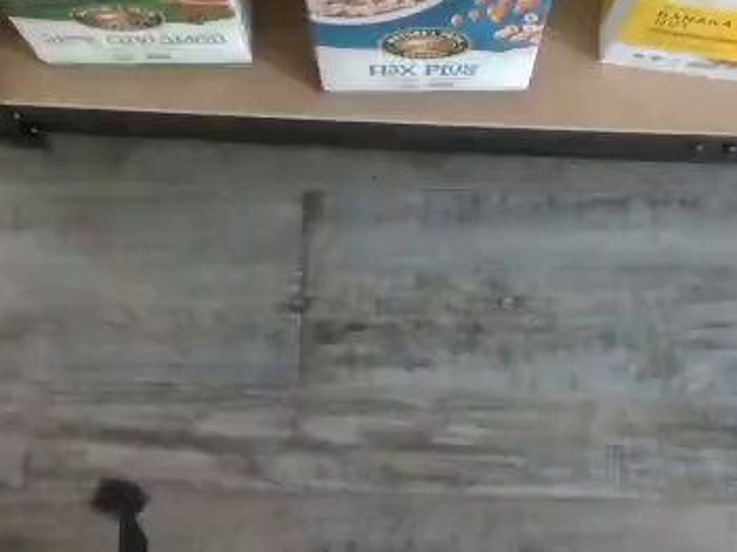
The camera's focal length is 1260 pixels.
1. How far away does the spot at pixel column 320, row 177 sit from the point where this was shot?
Around 33.7 inches.
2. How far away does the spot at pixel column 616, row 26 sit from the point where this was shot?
Around 28.5 inches.
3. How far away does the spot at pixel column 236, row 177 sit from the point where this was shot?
Around 33.8 inches.
